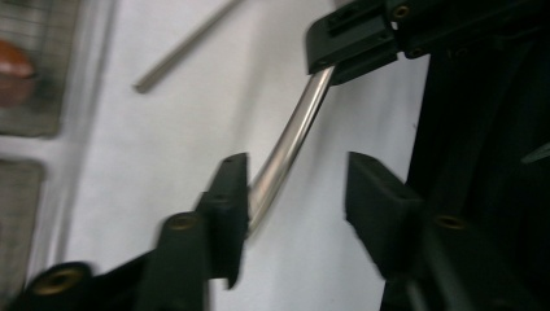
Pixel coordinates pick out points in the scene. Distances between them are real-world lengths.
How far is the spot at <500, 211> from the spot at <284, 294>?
6.9 inches
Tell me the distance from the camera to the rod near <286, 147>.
5.1 inches
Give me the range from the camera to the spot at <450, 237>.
2.4 inches
